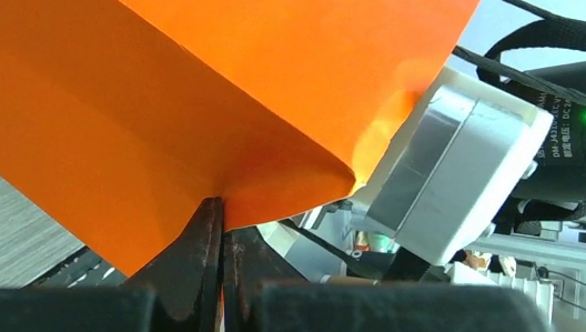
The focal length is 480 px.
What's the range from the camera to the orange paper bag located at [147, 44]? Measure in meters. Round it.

0.11 m

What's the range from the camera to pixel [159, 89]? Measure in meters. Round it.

0.12 m

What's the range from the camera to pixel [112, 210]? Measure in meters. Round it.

0.16 m

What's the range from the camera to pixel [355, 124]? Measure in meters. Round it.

0.11 m

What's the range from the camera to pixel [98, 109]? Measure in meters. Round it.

0.13 m

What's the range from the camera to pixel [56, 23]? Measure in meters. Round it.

0.12 m

